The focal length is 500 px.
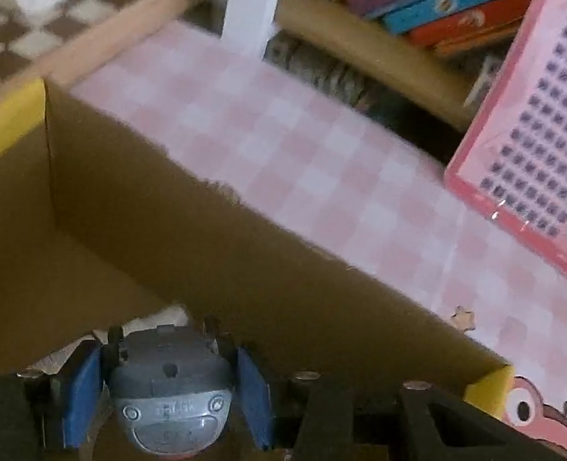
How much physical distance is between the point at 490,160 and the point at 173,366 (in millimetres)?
338

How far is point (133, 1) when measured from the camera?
1.238ft

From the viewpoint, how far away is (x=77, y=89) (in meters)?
0.363

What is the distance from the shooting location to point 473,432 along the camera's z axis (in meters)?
0.076

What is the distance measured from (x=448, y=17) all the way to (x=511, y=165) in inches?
5.86

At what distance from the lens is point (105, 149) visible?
0.690 ft

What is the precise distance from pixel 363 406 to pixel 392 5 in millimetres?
435

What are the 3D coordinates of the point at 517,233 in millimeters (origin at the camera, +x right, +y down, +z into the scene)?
(204, 2, 399)

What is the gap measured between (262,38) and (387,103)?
14.6cm

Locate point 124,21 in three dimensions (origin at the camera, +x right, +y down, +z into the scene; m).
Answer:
(-0.126, -0.176, 0.379)

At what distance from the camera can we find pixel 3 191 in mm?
213

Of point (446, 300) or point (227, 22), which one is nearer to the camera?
point (446, 300)

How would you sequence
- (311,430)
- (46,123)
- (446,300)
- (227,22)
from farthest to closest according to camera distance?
(227,22)
(446,300)
(46,123)
(311,430)

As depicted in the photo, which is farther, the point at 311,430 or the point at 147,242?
the point at 147,242

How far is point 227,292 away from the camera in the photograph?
0.235 m

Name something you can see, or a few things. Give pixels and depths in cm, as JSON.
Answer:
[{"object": "small grey gadget", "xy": [170, 402], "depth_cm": 13.0}, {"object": "pink checked bench", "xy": [284, 136], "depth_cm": 39.1}, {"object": "wooden chessboard", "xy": [42, 35], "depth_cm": 32.1}]

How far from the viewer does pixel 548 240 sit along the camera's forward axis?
392 millimetres

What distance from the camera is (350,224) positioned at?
1.170 ft
